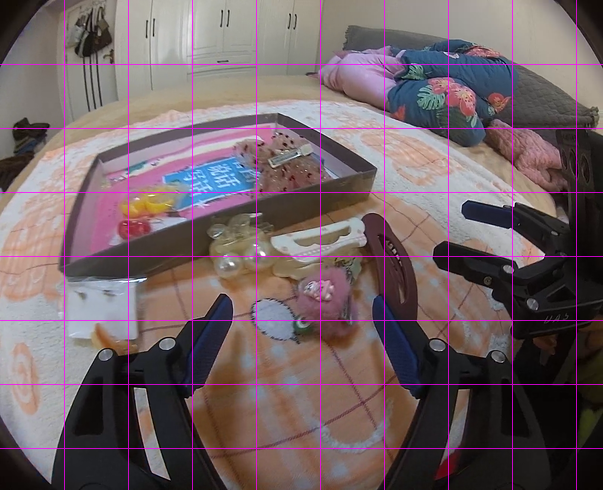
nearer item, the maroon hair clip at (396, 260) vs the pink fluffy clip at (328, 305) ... The pink fluffy clip.
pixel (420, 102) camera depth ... 22 inches.
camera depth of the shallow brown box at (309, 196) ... 8 inches.
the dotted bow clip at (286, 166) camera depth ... 8 inches.
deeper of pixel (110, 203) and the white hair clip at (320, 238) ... Pixel (110, 203).
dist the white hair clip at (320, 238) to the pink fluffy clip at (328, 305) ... 2 inches.
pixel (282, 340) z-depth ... 5 inches.
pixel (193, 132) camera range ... 12 inches.
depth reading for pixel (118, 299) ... 4 inches.
